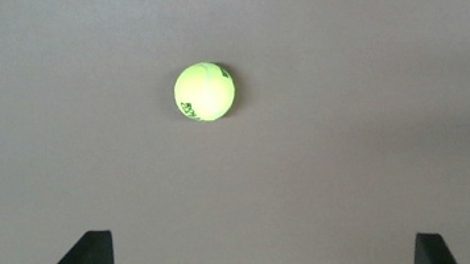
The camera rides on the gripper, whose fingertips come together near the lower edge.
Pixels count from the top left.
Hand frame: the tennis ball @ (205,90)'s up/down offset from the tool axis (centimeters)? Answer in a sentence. From the hand camera's perspective, the tennis ball @ (205,90) is offset from the gripper centerline by 0.2 centimeters up.
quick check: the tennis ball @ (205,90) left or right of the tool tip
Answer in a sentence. For alignment with the tennis ball @ (205,90), the direction of travel is left.
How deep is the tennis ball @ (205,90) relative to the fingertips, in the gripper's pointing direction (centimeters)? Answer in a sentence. For the fingertips to be even with the tennis ball @ (205,90), the arm must advance 41.1 centimeters.
